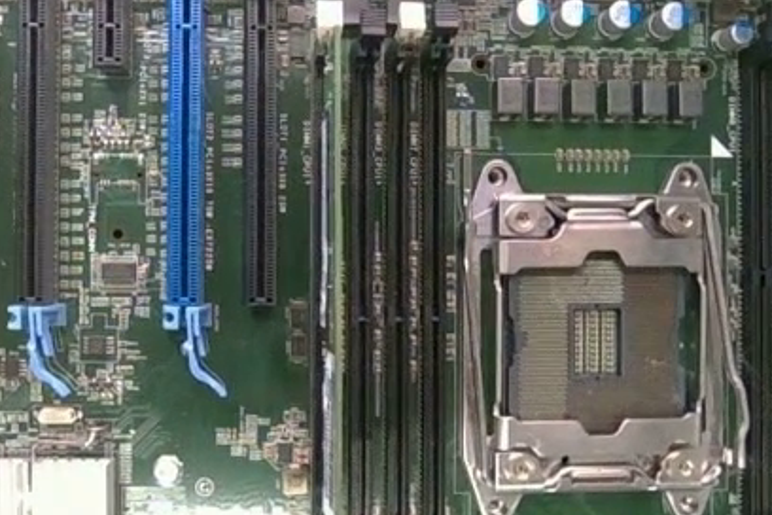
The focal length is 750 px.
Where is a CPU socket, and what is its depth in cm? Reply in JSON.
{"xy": [595, 332], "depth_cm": 21.2}
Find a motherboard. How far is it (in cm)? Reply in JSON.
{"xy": [356, 175], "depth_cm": 21.1}
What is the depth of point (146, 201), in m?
0.211
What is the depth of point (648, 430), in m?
0.211
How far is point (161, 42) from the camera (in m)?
0.212
